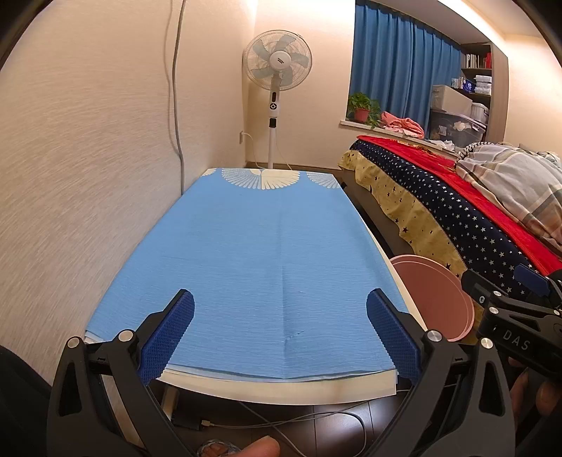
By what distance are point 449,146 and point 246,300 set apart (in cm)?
248.8

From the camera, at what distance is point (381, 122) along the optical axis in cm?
171.9

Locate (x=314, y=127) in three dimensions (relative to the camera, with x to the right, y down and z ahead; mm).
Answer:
(261, -815, 1574)

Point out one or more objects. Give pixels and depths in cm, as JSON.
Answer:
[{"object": "blue cloth", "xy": [267, 267], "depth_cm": 34.6}, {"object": "low table", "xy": [267, 390], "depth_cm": 18.4}]

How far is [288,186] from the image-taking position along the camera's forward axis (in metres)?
0.65

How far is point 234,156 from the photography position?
1.22 m

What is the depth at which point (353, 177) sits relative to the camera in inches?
46.61

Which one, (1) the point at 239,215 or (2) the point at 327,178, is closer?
(1) the point at 239,215

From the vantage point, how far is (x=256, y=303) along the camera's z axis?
28.3cm

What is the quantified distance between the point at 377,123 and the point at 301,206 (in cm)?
169.8

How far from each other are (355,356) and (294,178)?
1.940ft

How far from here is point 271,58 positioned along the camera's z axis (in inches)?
38.93

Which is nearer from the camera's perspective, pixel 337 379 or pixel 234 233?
pixel 337 379

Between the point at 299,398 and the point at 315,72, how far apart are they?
5.933ft

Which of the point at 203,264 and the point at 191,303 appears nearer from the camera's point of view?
the point at 191,303

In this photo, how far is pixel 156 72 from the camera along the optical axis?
28.3cm

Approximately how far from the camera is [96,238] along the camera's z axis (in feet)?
0.73

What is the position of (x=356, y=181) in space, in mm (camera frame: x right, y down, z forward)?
(378, -241, 1029)
